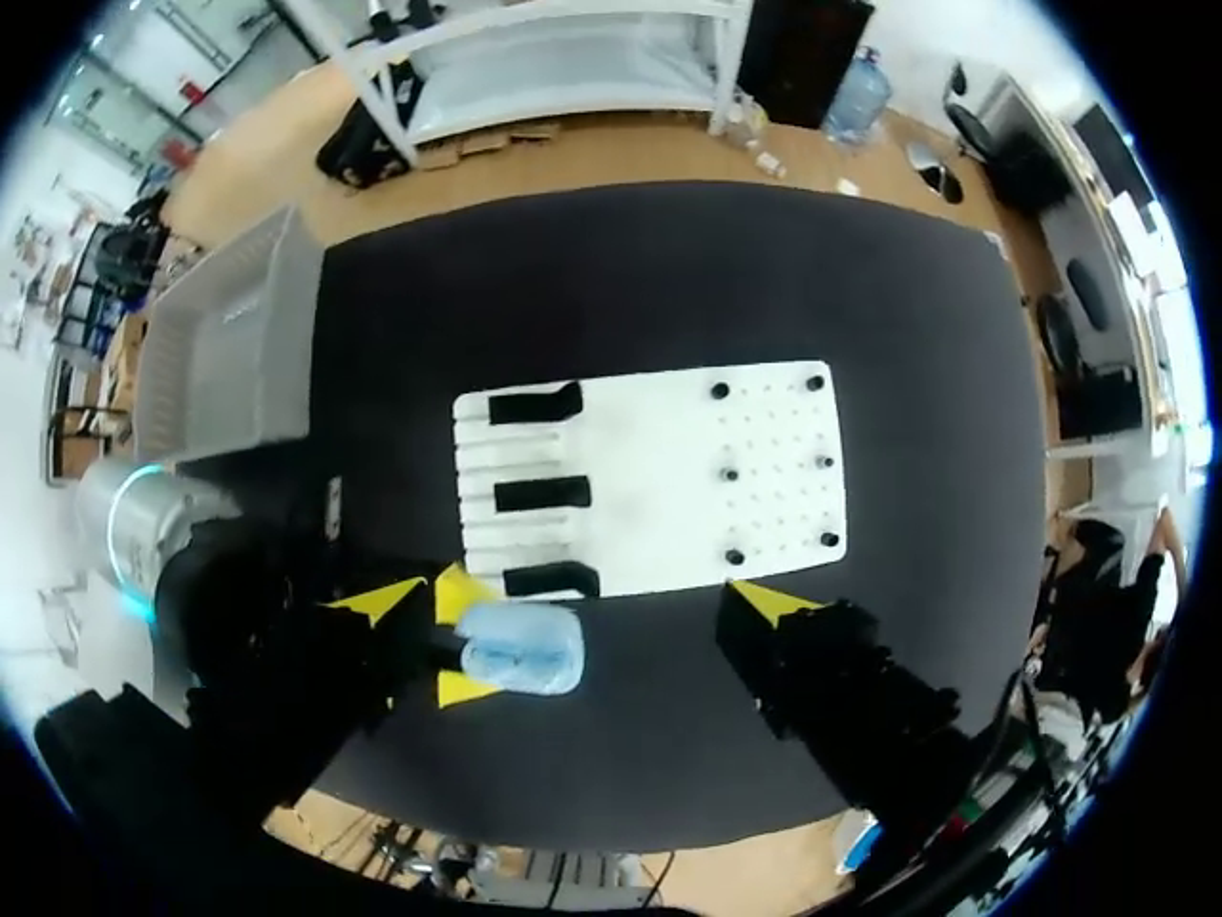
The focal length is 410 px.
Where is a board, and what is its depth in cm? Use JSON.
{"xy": [650, 428], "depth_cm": 28.7}
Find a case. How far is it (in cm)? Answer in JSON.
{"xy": [522, 654], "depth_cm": 13.8}
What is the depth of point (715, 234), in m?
0.299
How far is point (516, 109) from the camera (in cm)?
101.3
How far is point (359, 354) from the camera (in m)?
0.318
